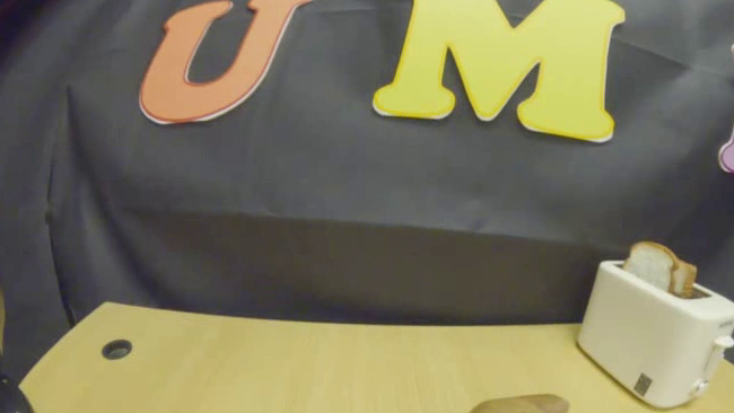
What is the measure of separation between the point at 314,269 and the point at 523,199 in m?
0.35

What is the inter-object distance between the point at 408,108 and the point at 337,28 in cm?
21.6

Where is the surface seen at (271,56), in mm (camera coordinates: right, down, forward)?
(-181, -302, 589)

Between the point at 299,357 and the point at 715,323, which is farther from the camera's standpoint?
the point at 299,357

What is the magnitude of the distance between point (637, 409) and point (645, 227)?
34.4 cm

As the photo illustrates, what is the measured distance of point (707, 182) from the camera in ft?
1.48

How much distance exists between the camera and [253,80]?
1.953 feet

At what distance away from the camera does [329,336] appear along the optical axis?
51.7 centimetres

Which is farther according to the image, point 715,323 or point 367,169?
point 367,169

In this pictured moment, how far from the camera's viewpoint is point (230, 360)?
438mm

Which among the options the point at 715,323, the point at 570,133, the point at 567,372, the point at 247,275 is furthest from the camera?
the point at 247,275

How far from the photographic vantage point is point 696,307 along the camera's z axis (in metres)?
0.29

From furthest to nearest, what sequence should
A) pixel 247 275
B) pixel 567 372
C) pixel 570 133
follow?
pixel 247 275
pixel 570 133
pixel 567 372

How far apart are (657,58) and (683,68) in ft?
0.18

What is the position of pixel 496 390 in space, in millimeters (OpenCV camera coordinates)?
(142, 237, 357)

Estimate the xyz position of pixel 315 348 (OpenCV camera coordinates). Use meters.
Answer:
(-0.079, 0.214, 0.480)

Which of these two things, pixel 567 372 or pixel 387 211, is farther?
pixel 387 211

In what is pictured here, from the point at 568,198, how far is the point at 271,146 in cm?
47.4

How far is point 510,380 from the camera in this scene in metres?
0.38

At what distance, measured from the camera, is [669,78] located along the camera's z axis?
45.2 centimetres

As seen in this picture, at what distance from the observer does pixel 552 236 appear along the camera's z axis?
52.0 cm

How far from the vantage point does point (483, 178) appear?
1.759 feet

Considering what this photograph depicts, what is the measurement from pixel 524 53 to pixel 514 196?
26.7cm
